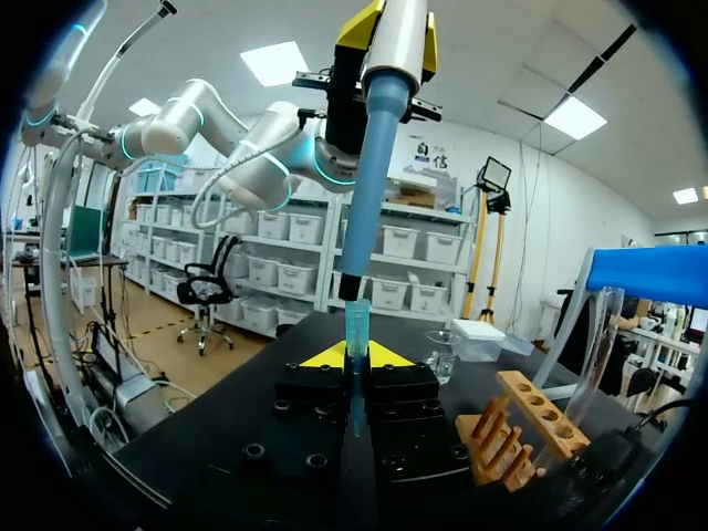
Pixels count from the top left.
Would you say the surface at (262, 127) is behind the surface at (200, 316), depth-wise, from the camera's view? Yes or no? no
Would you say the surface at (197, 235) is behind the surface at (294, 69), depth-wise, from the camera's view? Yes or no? yes
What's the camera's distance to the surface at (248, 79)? 1.81 m
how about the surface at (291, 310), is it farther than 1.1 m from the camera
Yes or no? yes
